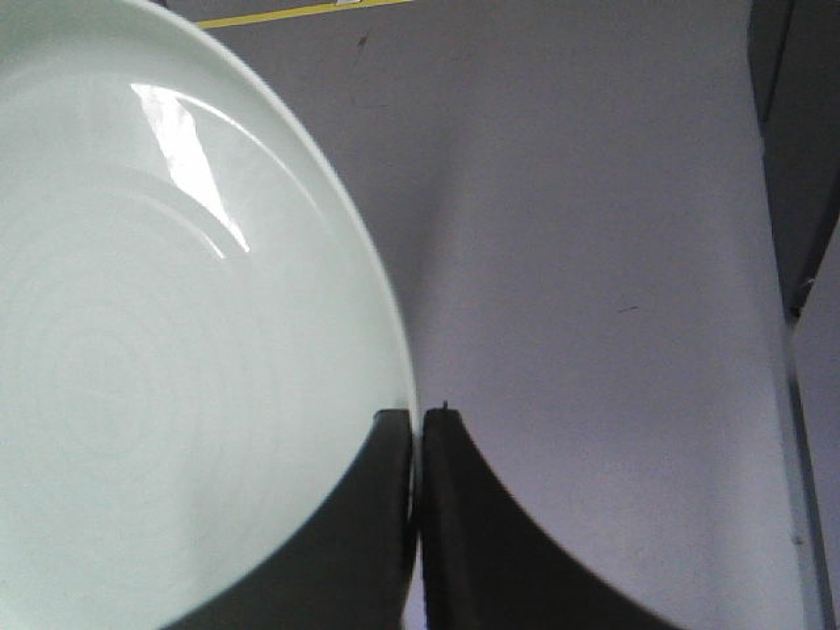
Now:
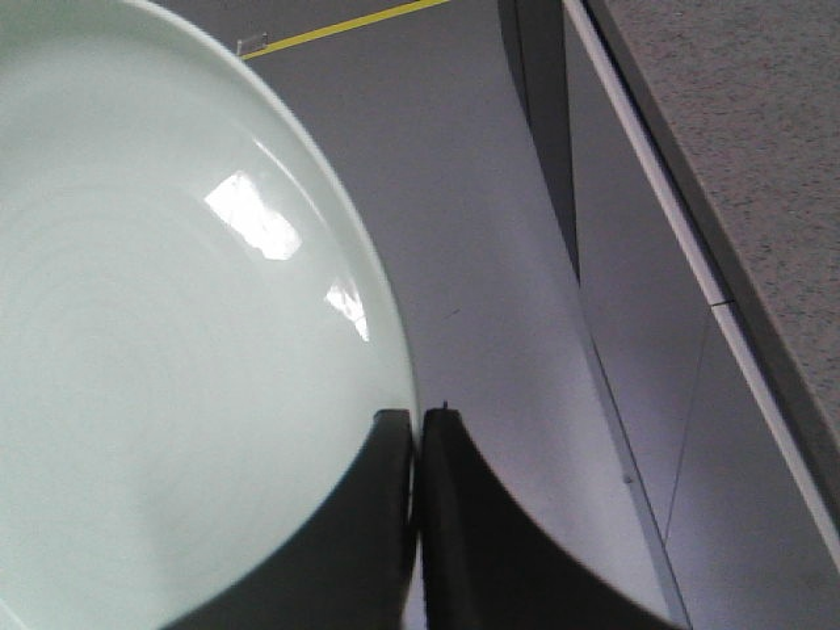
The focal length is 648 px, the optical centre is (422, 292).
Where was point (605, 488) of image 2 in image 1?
[769, 544]
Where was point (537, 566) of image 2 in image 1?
on the gripper
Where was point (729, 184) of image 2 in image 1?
out of view
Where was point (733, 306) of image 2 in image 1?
out of view
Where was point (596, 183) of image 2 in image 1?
out of view
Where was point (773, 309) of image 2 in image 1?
out of view
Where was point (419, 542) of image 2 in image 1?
on the gripper
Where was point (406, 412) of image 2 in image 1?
on the gripper
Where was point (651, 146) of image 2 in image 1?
out of view
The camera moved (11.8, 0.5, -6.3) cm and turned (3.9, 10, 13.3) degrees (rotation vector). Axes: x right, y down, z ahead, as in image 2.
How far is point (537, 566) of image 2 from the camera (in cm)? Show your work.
Match in image 1: it moves with the camera, so can't triangulate
Depth ≈ 7.1 cm
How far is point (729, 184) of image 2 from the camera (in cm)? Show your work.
Match in image 1: out of view, so can't triangulate
Depth ≈ 44.7 cm
